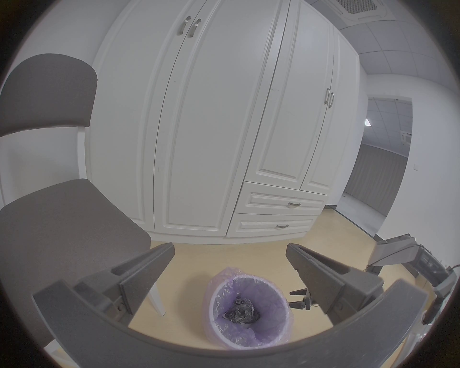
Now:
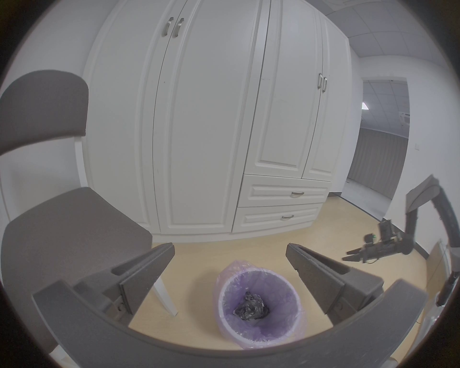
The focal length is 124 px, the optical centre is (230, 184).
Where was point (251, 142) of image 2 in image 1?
[254, 151]
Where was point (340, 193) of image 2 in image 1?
[335, 207]
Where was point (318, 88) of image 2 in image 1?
[325, 102]
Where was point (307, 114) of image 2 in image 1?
[311, 128]
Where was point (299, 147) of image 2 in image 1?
[300, 160]
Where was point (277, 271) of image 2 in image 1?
[268, 279]
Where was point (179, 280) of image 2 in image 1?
[170, 281]
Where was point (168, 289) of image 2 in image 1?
[158, 288]
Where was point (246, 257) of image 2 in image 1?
[238, 263]
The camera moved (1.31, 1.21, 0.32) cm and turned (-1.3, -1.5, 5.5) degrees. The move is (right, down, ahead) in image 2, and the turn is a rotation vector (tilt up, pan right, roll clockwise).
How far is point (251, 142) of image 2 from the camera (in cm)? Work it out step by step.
In image 1: (254, 151)
Lens distortion: small
Without the rotation = (254, 151) rotated by (1.3, 1.5, -5.5) degrees = (254, 145)
Parallax in x = 254 - 251 = 3 px, too small to triangulate
Estimated depth ≈ 53.7 cm
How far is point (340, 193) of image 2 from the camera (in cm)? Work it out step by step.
In image 1: (335, 207)
Lens distortion: too large to triangulate
Estimated depth ≈ 197.3 cm
